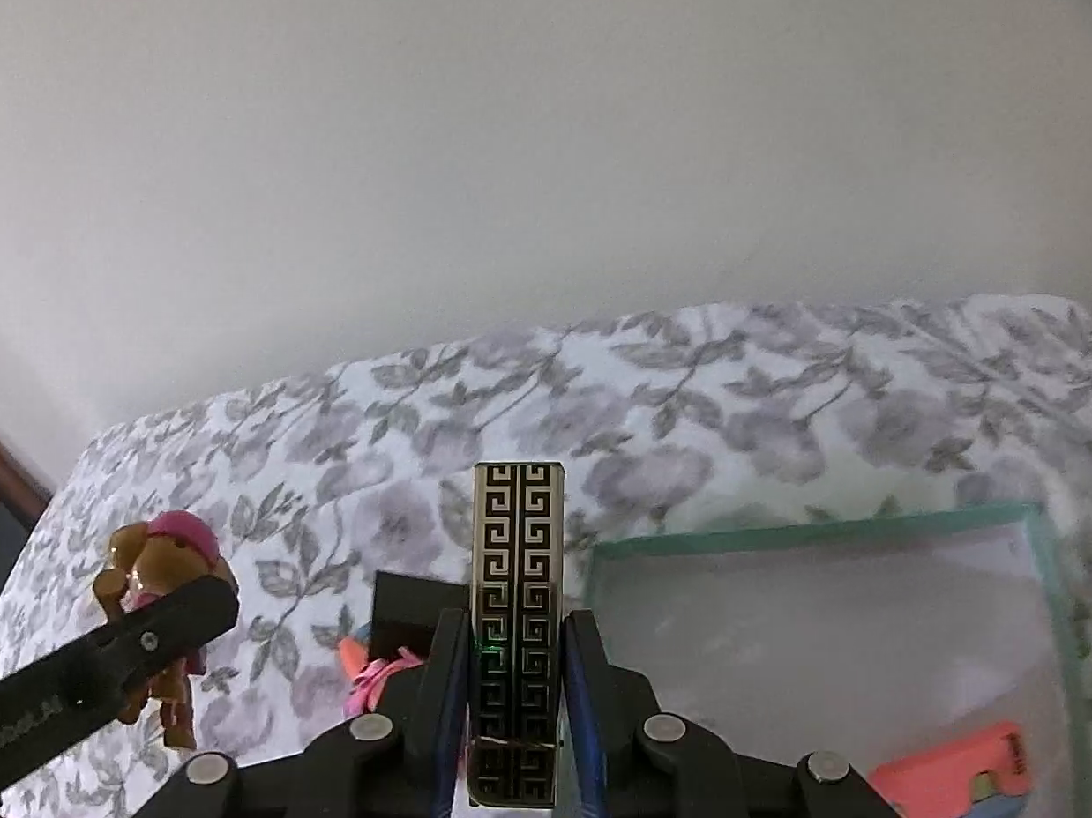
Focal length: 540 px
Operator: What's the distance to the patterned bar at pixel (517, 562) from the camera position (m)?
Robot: About 0.119 meters
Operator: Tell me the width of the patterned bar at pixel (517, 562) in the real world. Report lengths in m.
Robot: About 0.018 meters
